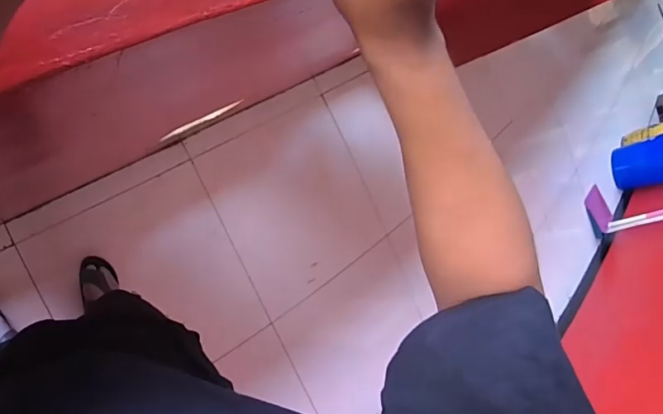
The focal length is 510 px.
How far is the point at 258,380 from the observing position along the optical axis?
5.153ft

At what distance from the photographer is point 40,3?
181 millimetres

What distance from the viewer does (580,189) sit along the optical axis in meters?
2.865

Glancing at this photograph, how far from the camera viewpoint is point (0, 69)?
0.167 m

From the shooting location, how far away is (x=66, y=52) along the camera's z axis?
18.6 centimetres

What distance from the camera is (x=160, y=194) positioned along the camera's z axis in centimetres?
142.6
